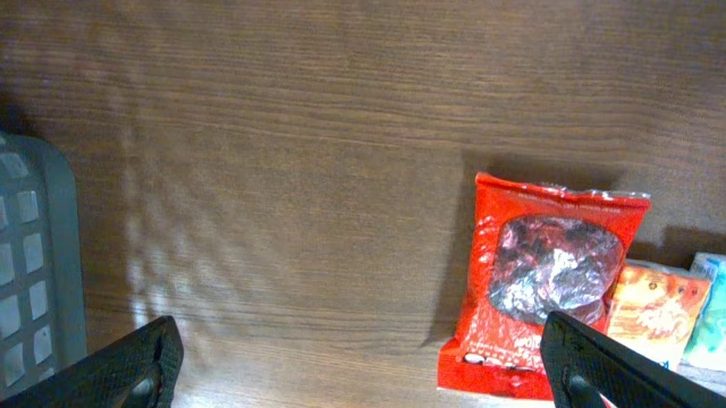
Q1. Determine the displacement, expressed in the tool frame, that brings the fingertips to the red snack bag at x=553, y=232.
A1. right: 12.5 centimetres / down: 5.2 centimetres / forward: 13.9 centimetres

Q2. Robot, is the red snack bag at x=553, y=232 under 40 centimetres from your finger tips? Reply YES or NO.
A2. YES

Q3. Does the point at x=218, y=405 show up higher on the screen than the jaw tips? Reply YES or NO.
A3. NO

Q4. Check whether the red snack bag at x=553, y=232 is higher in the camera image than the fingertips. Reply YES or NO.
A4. YES

